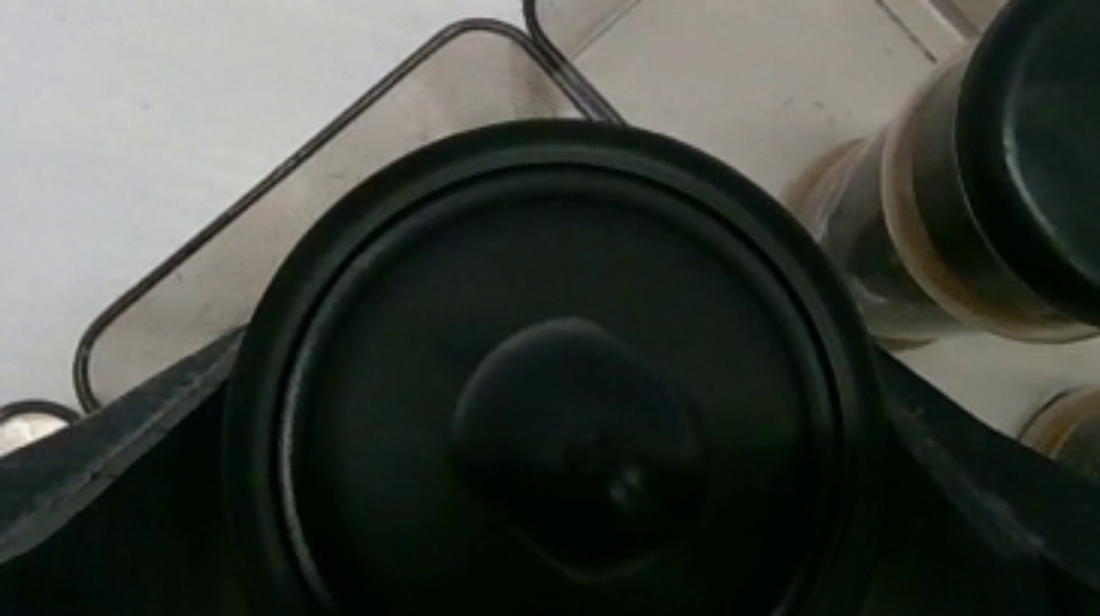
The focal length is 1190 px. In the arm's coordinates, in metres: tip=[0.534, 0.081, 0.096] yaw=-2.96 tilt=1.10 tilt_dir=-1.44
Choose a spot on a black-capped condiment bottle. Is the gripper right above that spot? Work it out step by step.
Black-capped condiment bottle: at (551, 463)
Where the gripper would land: (554, 359)
Gap right in the picture ≈ -0.004 m
Gap up in the picture ≈ -0.014 m
Picture right, in the arm's axes = (cos(yaw), sin(yaw)) = (cos(-2.96), sin(-2.96)) = (-0.984, -0.181)
Picture up, in the arm's axes = (-sin(yaw), cos(yaw)) = (0.181, -0.984)
Move = gap right × picture right + gap up × picture up = -0.004 × (-0.984, -0.181) + (-0.014) × (0.181, -0.984) = (0.001, 0.015) m
Target = tip + move = (0.534, 0.081) + (0.001, 0.015) = (0.535, 0.096) m
Length of the move = √(0.001² + 0.015²) = 0.015 m
Lined up (within 0.02 m)? 0.015 < 0.02, so yes
